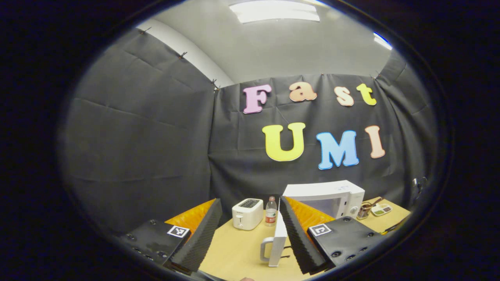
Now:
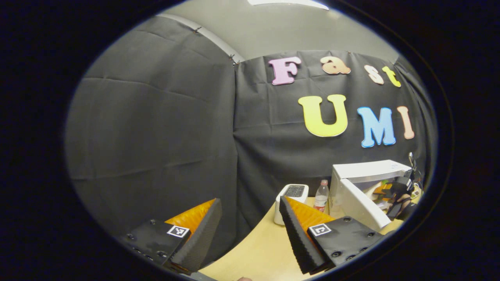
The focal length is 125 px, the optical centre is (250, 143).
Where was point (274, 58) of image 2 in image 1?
[249, 86]
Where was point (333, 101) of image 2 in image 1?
[293, 129]
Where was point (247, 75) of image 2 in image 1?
[223, 102]
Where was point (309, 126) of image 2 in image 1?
[269, 152]
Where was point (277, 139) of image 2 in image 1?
[242, 162]
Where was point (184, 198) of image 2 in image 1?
[166, 203]
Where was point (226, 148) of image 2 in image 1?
[201, 167]
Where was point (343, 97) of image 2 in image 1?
[303, 125]
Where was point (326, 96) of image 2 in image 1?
[287, 125]
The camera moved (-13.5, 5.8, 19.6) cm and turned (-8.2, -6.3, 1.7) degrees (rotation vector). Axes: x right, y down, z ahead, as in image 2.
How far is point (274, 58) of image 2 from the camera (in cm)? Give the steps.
Match in image 1: (249, 86)
Lens distortion: too large to triangulate
Depth by eye: about 93.5 cm
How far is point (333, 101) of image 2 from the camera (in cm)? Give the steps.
Match in image 1: (293, 129)
Lens distortion: too large to triangulate
Depth by eye: about 69.0 cm
